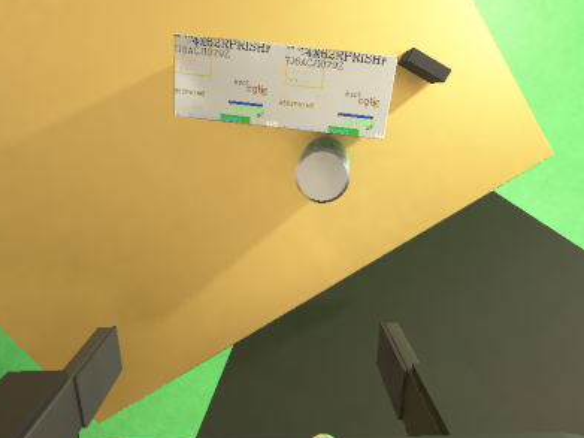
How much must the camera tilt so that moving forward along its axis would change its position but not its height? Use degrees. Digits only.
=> 72
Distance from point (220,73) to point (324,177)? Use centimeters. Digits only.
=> 15.9
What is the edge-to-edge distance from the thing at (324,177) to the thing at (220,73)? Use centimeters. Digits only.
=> 1.8
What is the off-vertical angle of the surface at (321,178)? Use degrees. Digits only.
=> 90
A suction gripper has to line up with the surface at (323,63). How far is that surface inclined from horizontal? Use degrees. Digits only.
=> 0
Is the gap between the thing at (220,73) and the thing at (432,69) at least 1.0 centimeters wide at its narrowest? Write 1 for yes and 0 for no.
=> 1
